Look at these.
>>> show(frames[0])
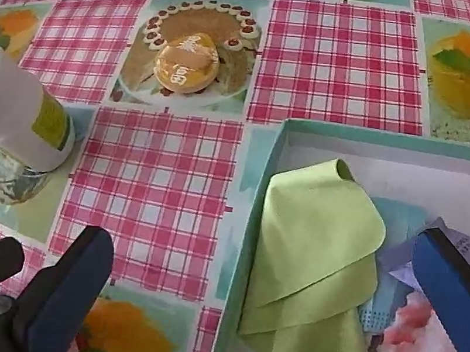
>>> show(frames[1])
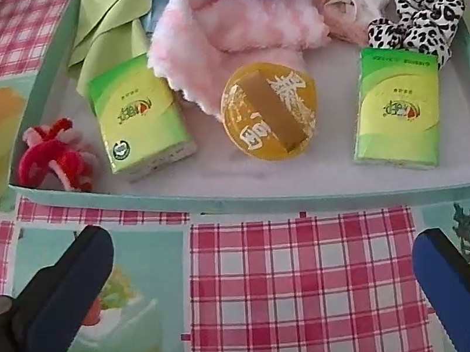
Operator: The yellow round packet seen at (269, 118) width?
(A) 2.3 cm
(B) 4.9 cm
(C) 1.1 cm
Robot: B
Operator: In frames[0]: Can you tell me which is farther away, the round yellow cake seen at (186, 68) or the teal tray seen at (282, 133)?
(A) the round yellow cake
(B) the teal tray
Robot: A
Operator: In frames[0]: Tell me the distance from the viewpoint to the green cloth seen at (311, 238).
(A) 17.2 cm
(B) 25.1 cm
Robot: A
